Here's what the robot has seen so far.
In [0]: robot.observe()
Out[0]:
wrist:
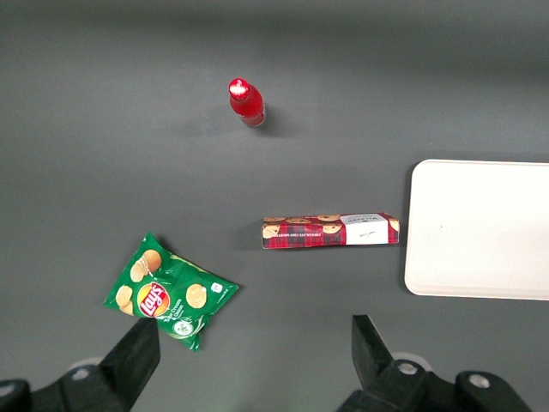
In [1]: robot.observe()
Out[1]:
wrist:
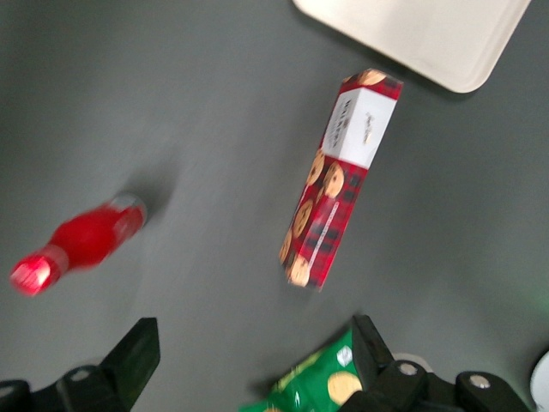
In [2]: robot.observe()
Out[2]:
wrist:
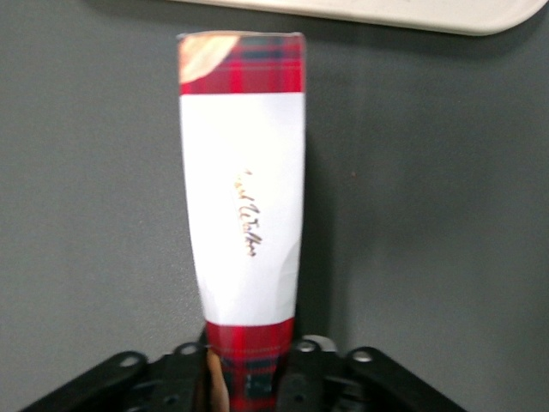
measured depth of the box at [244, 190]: 107mm
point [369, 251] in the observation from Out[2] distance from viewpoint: 187mm
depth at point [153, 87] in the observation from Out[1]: 366mm
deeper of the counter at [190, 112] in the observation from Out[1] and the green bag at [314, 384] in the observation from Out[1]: The green bag
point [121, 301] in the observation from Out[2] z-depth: 197mm
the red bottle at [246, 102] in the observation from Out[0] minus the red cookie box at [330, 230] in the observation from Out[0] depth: -93mm
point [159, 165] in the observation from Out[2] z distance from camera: 189mm
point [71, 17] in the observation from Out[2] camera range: 187mm
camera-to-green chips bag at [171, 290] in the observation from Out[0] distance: 598mm
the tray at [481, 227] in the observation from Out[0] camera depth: 617mm
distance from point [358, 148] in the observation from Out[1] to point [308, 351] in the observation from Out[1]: 295mm
